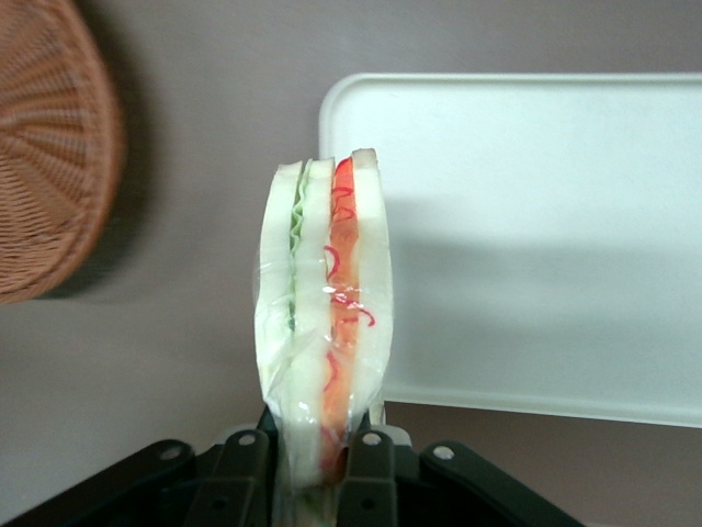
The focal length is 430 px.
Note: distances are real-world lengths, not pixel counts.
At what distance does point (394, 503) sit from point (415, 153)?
276mm

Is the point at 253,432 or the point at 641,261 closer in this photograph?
the point at 253,432

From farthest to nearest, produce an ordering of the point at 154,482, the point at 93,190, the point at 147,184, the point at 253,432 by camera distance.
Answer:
the point at 147,184, the point at 93,190, the point at 253,432, the point at 154,482

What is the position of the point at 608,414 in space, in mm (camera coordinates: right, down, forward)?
(216, 123, 359)

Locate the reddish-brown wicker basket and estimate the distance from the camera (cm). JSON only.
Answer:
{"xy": [44, 142], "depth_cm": 34.5}

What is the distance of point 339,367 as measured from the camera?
13.4 cm

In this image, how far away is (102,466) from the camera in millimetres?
451

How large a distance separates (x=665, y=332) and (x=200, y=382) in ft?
1.326

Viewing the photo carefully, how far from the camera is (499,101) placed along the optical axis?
0.306m

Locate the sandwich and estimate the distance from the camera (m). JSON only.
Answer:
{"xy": [325, 318], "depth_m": 0.142}

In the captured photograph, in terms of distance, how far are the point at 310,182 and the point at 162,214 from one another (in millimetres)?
238

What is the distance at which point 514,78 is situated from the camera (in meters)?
0.300

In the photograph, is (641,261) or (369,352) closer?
(369,352)

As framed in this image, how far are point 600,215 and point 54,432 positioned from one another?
0.560 m

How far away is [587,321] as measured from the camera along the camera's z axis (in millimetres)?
340

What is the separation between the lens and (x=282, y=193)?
0.569 ft

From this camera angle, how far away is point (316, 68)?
31.7 centimetres

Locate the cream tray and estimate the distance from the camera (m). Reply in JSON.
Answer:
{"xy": [548, 220], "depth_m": 0.323}

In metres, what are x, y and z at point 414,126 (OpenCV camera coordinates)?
(0.045, -0.106, 0.318)

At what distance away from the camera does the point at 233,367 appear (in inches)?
15.61
